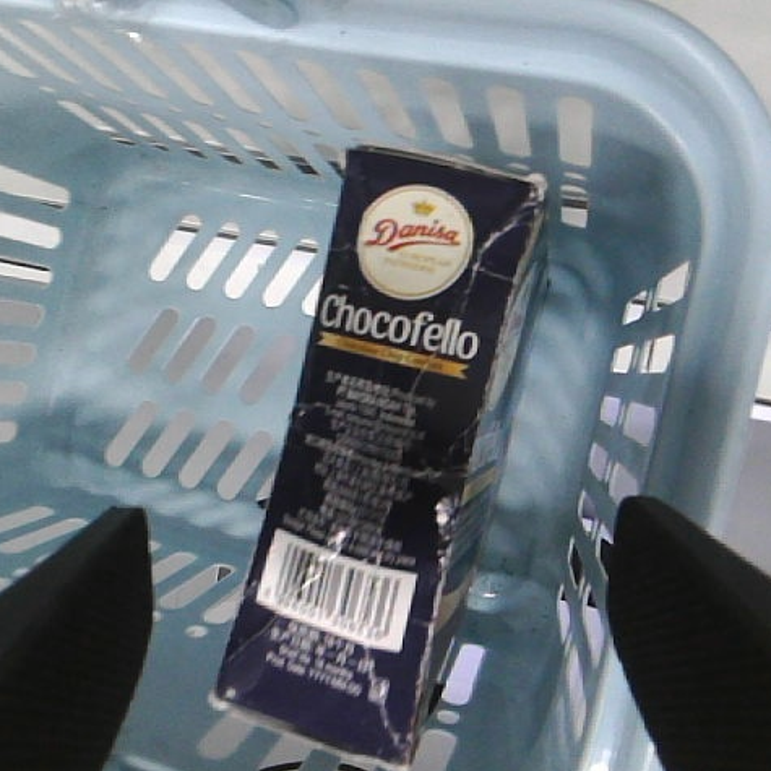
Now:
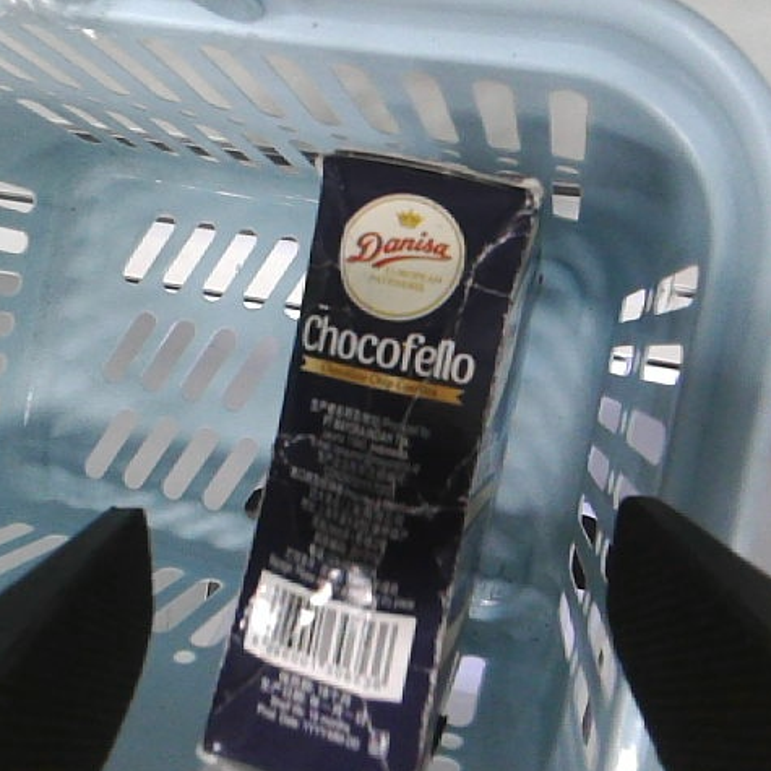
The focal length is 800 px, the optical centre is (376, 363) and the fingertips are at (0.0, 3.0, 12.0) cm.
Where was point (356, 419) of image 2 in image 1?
[367, 389]
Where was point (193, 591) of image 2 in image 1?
[205, 574]
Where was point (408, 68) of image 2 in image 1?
[427, 75]
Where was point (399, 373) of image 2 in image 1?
[408, 347]
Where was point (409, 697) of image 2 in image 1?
[408, 648]
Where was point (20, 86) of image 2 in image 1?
[63, 88]
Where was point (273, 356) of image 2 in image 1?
[289, 352]
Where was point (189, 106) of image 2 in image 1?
[220, 109]
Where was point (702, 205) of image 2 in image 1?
[695, 209]
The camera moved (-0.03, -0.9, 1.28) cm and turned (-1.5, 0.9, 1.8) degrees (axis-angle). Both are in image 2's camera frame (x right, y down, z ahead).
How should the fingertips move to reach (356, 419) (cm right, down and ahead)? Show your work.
Match in image 1: (367, 389)
Lens distortion: small
Without the rotation = (367, 389) rotated by (1.5, -0.9, -1.8) degrees = (355, 369)
Parallax in y = 369 - 419 = -50 px
Pixels from centre = 369 - 363 = 6 px
Depth = (focal length * move down - pixels from centre * move ahead) / parallax = (800 * (-0.9) - 6 * 1.28) / (-50) = (-720 - 7.68) / (-50) = -727.68 / (-50) = 14.6 cm
Right of the camera = (x - centre x) * depth / focal length = (356 - 376) * 14.6 / 800 = -0.4 cm
Down from the camera = (y - centre y) * depth / focal length = (419 - 363) * 14.6 / 800 = 1.0 cm
Offset = (right, down, depth) - fingertips = (-0.4, 1.0, 14.6) - (0.0, 3.0, 12.0) = (-0.4, -2.0, 2.6) cm
Between the fingers? no
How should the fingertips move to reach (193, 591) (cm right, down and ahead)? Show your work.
Match in image 1: (205, 574)
Lens distortion: small
Without the rotation = (205, 574) rotated by (1.5, -0.9, -1.8) degrees = (199, 558)
Parallax in y = 558 - 591 = -33 px
Pixels from centre = 558 - 363 = 195 px
Depth = (focal length * move down - pixels from centre * move ahead) / parallax = (800 * (-0.9) - 195 * 1.28) / (-33) = (-720 - 249.6) / (-33) = -969.6 / (-33) = 29.4 cm
Right of the camera = (x - centre x) * depth / focal length = (193 - 376) * 29.4 / 800 = -6.7 cm
Down from the camera = (y - centre y) * depth / focal length = (591 - 363) * 29.4 / 800 = 8.4 cm
Offset = (right, down, depth) - fingertips = (-6.7, 8.4, 29.4) - (0.0, 3.0, 12.0) = (-6.7, 5.4, 17.4) cm
Between the fingers? no
